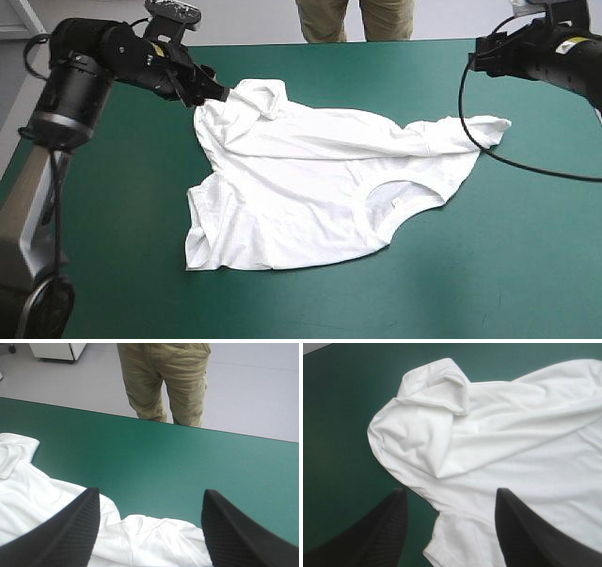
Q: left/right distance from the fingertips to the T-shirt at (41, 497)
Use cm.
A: 21.5 centimetres to the left.
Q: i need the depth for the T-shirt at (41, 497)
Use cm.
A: Around 46.4 centimetres.
